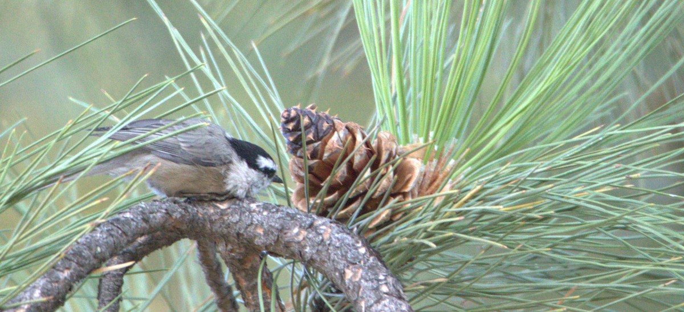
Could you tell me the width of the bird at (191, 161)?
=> 1.8 in
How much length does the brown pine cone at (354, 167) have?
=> 2.9 in
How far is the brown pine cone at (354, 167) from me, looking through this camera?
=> 16.8 in
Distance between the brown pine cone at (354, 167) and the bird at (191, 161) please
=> 6.5 in
